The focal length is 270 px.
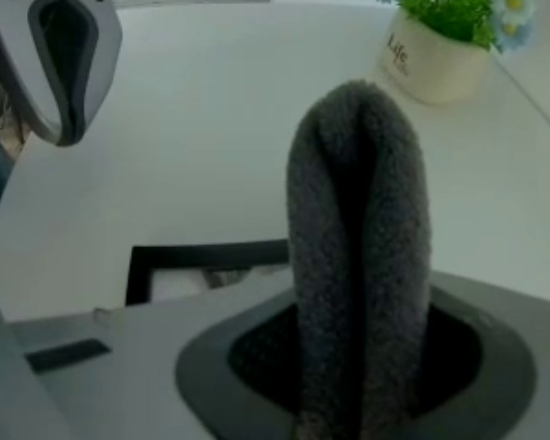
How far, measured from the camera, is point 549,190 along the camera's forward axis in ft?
0.601

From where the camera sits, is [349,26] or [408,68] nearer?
[408,68]

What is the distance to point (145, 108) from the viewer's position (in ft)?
0.823

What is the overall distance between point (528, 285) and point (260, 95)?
286 millimetres

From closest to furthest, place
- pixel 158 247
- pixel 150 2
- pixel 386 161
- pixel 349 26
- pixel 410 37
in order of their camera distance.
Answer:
pixel 386 161 → pixel 158 247 → pixel 410 37 → pixel 349 26 → pixel 150 2

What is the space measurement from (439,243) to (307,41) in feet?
0.922

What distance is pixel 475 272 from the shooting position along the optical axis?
0.169 meters

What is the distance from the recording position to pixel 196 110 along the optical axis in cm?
24.7

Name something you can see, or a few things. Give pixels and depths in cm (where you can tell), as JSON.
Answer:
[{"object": "plant", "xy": [450, 20], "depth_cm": 17.2}, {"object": "folded grey cloth", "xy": [357, 234]}]

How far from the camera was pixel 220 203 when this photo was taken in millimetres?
207

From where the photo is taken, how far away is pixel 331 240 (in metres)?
0.075

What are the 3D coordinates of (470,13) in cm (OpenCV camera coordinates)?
(16.6, -17.7, 15.4)

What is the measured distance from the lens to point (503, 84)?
25.1cm

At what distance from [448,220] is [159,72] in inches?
12.50

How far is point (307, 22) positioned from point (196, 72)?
176 mm

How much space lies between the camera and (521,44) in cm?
12.5

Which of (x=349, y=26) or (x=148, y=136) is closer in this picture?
(x=148, y=136)

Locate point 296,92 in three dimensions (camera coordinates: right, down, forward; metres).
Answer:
(0.017, -0.124, 0.254)
